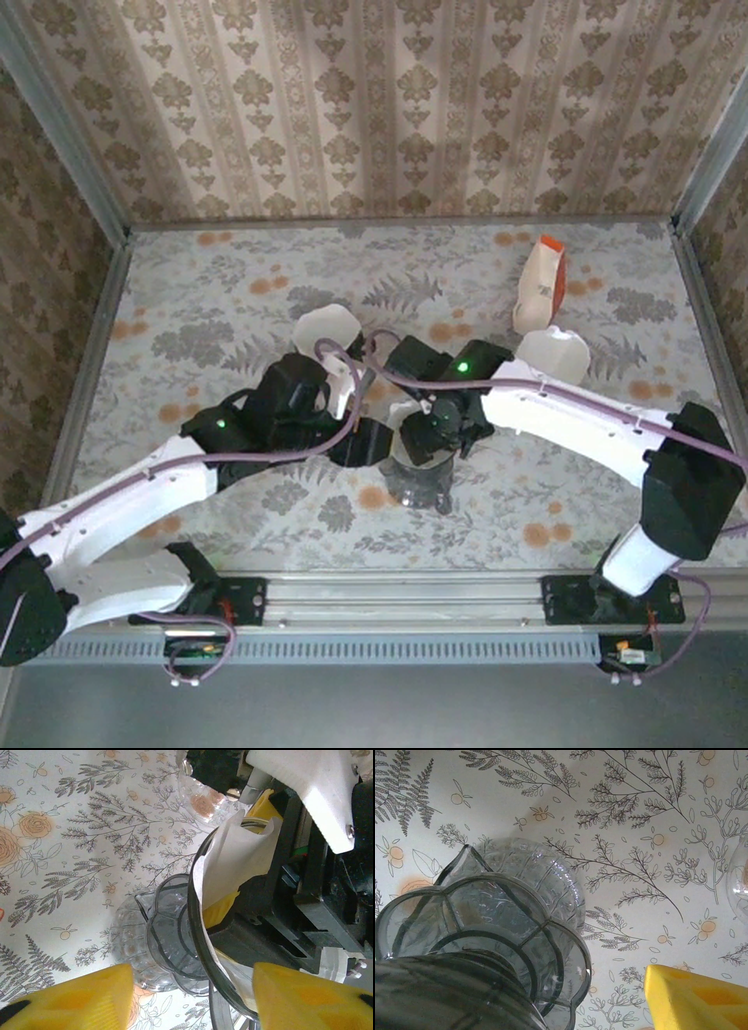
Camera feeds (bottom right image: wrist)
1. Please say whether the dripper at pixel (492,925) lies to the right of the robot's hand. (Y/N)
N
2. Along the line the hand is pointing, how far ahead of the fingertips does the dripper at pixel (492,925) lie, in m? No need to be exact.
0.01 metres
